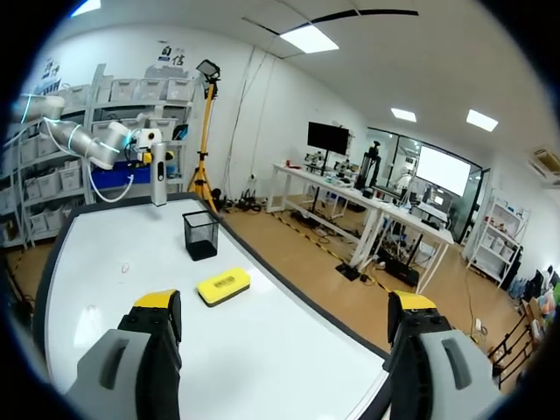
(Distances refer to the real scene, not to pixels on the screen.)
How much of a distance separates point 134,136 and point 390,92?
12.986 feet

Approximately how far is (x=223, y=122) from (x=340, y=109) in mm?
3094

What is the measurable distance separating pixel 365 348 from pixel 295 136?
352.6cm

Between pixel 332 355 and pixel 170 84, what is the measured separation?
2.07 metres

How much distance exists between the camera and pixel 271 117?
2790 mm

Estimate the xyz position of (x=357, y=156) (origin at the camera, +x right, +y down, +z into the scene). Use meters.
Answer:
(2.259, -1.801, 5.218)

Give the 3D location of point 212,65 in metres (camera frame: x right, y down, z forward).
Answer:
(-0.649, -1.335, 1.153)

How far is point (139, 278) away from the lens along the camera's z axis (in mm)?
292

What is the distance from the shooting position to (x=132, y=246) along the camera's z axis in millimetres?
372

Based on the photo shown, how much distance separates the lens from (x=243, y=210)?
2.72m

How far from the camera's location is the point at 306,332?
0.29 meters

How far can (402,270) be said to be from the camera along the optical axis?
180.5 cm

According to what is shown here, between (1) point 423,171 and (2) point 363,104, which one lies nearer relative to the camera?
(1) point 423,171

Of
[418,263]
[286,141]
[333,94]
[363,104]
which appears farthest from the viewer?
[363,104]

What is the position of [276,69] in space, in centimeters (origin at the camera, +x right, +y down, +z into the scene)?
(-12.9, -243.6, 240.7)

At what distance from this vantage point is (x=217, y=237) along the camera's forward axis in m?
0.43

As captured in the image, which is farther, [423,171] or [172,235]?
[423,171]

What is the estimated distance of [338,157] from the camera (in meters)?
3.43

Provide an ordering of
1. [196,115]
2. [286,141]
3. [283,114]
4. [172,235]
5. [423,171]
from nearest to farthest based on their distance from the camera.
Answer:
1. [172,235]
2. [423,171]
3. [196,115]
4. [283,114]
5. [286,141]

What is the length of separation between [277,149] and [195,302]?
315.6 centimetres

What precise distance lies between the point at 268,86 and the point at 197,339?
10.513 feet

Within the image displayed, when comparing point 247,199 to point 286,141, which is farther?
point 286,141

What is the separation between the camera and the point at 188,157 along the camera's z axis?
207.8 centimetres
